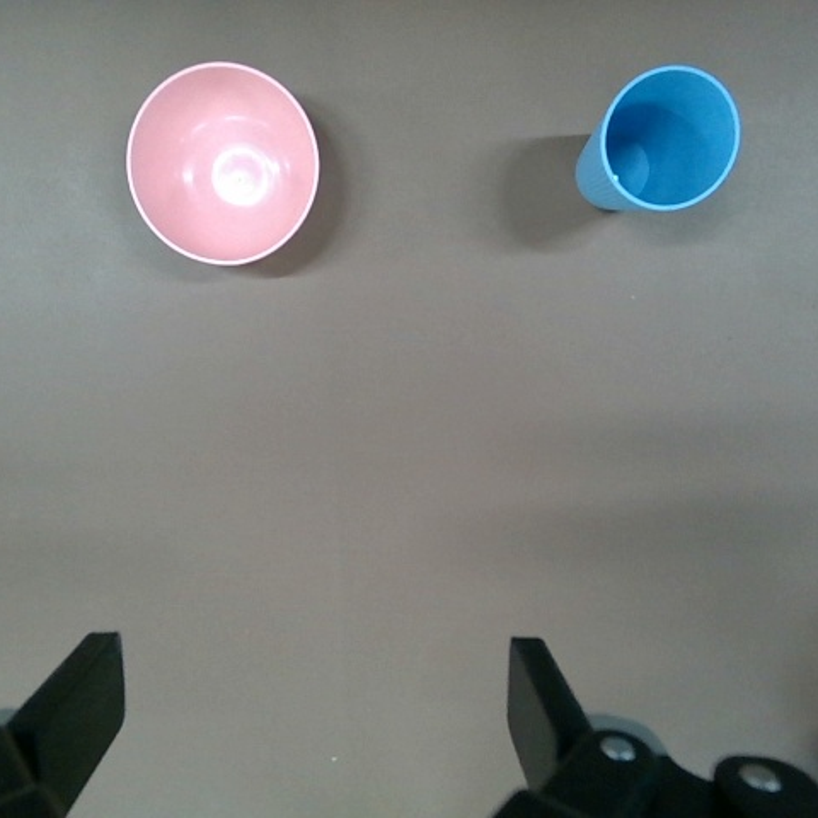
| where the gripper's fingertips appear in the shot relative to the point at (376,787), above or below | Above. |
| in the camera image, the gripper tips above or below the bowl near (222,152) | Below. |
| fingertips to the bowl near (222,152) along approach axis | 0.367 m. |
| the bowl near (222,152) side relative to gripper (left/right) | Left. |
